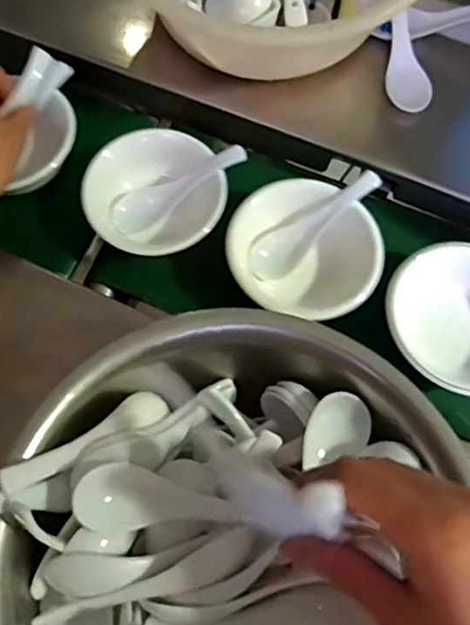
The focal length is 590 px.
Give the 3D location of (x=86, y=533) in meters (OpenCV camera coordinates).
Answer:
(-0.078, 0.115, 0.310)

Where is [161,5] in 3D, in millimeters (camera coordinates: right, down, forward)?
(-59, -246, 461)

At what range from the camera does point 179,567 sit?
30.2 cm

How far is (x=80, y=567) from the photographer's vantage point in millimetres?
306

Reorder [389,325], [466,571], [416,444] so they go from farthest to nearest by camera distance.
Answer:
1. [389,325]
2. [416,444]
3. [466,571]

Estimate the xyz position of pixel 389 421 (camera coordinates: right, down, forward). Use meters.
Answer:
(0.086, 0.061, 0.345)

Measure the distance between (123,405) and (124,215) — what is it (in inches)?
7.54

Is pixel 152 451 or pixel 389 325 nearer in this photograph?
pixel 152 451

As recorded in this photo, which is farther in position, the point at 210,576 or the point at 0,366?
the point at 0,366

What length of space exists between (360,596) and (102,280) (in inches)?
12.49

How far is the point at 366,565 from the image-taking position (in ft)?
0.82

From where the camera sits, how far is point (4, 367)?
455 millimetres

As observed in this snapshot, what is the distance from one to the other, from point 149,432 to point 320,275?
0.21 m

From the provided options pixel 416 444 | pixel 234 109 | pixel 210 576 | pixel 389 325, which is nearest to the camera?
pixel 210 576

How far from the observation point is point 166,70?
20.32 inches

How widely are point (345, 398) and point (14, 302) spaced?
269mm

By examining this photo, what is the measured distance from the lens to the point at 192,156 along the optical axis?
471mm

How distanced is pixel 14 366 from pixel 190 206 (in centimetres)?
19.0

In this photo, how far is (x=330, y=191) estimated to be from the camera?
0.47 m

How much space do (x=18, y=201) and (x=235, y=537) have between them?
0.34 m

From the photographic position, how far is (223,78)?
51.9cm

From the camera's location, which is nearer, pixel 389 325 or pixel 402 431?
pixel 402 431

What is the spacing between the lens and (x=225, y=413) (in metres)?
0.36
